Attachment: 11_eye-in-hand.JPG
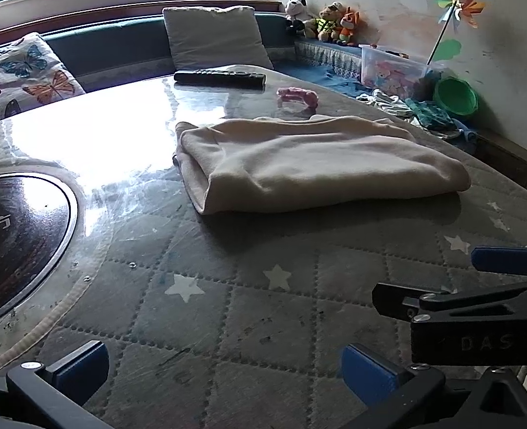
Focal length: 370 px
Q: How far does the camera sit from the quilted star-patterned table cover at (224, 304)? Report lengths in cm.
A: The depth is 20.6 cm.
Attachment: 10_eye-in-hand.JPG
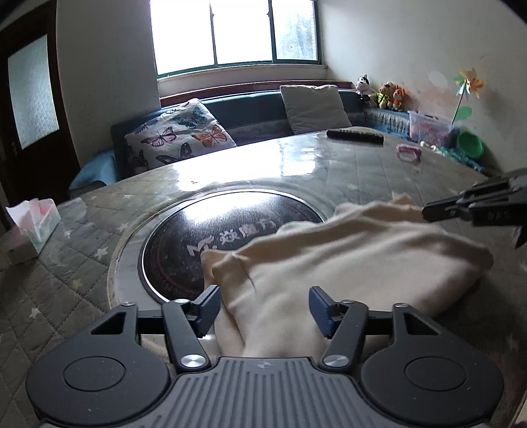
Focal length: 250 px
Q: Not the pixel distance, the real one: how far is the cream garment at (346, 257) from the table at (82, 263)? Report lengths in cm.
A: Approximately 32.0 cm.
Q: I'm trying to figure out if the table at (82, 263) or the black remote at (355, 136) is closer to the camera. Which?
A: Going with the table.
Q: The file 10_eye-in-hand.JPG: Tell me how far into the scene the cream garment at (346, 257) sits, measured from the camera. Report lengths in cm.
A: Approximately 21.8 cm.
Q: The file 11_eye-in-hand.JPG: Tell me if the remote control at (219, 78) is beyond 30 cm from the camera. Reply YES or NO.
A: YES
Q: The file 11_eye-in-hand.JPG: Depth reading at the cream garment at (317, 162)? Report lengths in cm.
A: About 31.7 cm.
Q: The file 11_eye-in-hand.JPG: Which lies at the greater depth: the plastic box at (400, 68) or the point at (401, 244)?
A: The plastic box at (400, 68) is further away.
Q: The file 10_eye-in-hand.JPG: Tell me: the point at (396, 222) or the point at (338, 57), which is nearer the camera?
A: The point at (396, 222) is nearer.
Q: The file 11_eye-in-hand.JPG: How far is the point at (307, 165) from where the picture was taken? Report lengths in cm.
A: It's 30.9 cm away.
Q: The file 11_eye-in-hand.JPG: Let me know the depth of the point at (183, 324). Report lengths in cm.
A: Estimated at 19.1 cm.
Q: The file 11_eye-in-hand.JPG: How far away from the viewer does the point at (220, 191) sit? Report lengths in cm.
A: That's 25.1 cm.
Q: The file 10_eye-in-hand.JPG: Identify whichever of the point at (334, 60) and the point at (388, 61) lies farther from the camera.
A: That's the point at (334, 60).
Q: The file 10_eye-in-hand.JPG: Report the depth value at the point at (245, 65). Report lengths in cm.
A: Roughly 216.3 cm.
